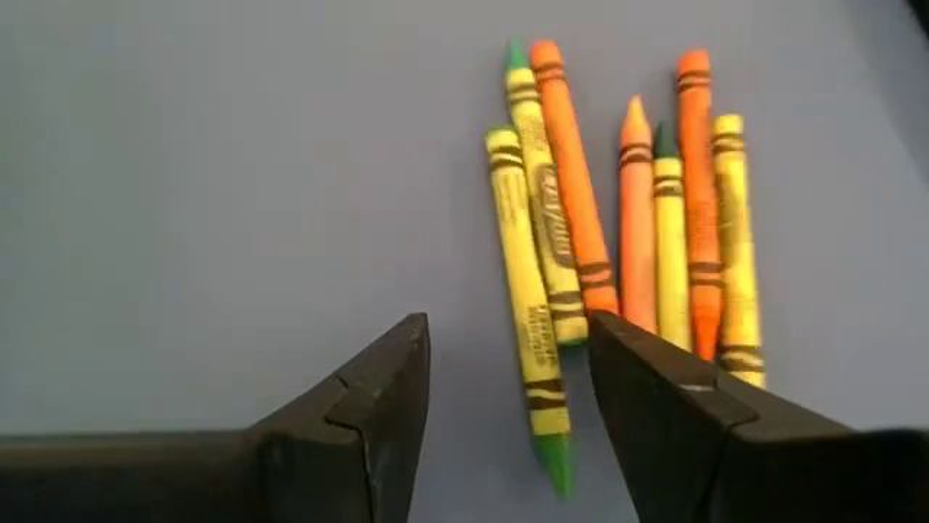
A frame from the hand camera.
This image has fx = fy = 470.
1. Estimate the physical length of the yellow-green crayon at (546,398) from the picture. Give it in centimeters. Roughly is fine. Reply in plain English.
The object referred to as the yellow-green crayon at (546,398) is roughly 9 cm long.
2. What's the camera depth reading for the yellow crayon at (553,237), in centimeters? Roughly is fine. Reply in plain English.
The range from the camera to the yellow crayon at (553,237) is 12 cm.
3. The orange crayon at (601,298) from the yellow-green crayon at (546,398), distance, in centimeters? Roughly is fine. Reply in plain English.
Measured in 3D, the distance from the orange crayon at (601,298) to the yellow-green crayon at (546,398) is 3 cm.
